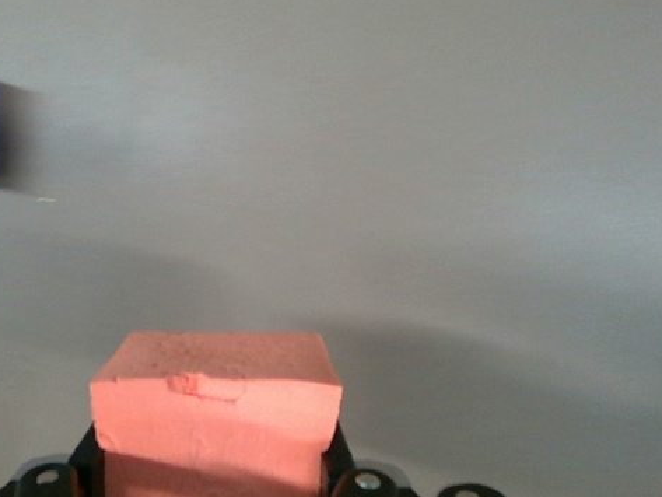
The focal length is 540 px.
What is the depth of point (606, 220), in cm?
27.1
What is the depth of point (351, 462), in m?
0.125
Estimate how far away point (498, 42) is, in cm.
27.3
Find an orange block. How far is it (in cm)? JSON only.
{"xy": [216, 422], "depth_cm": 13.0}
